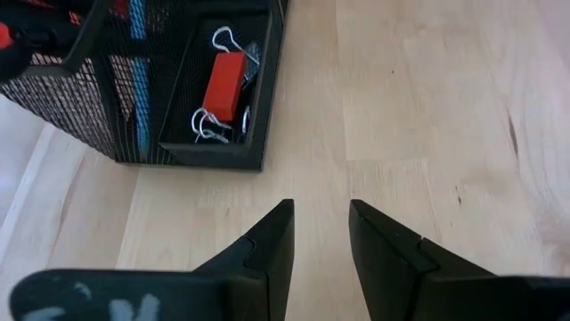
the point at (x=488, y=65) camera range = 8 inches
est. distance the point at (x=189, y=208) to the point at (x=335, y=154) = 4 inches
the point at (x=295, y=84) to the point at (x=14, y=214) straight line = 8 inches
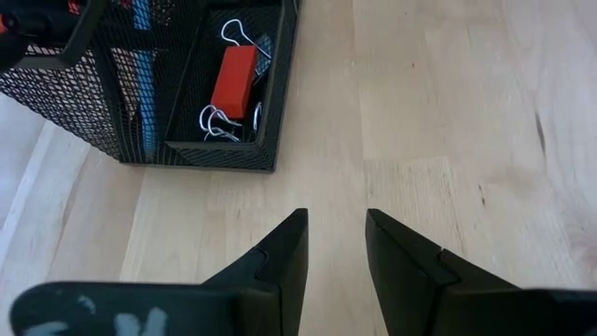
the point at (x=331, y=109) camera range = 8 inches
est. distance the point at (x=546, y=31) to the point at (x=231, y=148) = 8 inches
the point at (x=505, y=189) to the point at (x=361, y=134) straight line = 3 inches
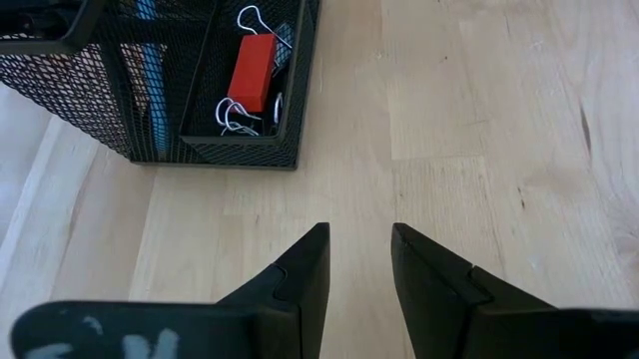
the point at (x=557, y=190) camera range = 6 inches
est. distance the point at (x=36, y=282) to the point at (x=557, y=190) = 11 inches
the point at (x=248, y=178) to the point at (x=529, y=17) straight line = 8 inches
